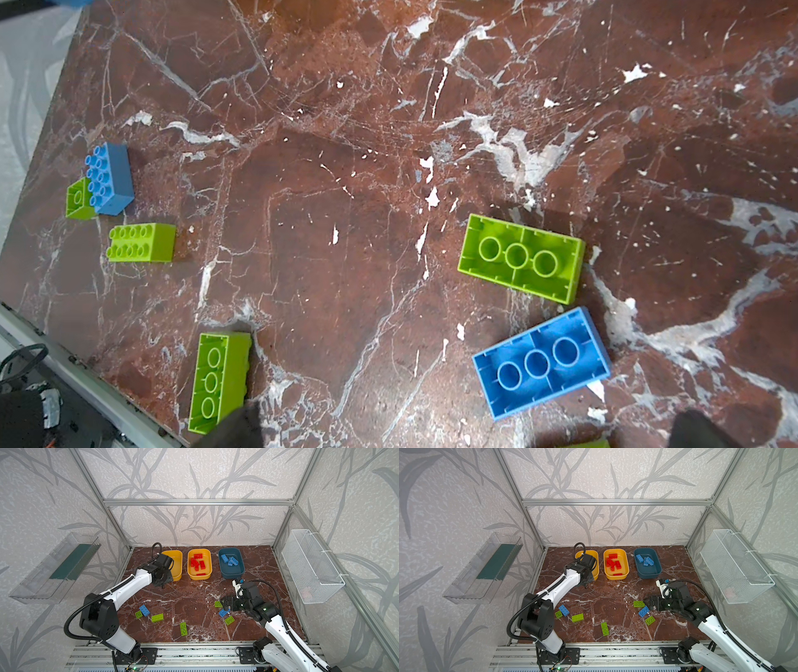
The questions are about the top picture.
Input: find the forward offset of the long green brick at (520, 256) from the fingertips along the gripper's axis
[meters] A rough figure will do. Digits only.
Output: 0.13
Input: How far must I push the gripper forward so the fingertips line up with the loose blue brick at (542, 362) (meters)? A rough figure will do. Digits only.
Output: 0.09
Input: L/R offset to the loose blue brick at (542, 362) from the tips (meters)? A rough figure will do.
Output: right 0.05
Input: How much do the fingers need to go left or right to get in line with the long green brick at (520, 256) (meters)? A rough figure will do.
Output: right 0.04
